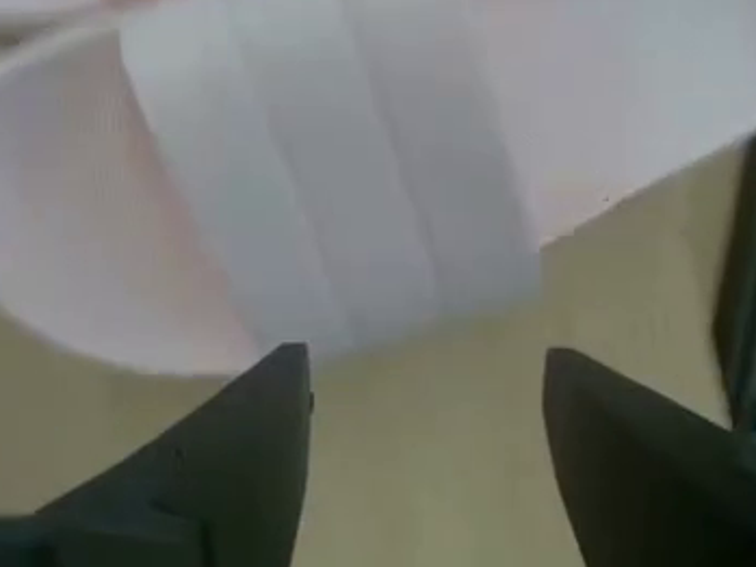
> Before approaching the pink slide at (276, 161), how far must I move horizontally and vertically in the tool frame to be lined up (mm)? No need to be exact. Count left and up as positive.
[29, 27]
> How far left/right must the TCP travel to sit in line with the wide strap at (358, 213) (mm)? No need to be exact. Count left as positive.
12
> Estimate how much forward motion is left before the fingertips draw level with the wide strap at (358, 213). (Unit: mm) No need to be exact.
55
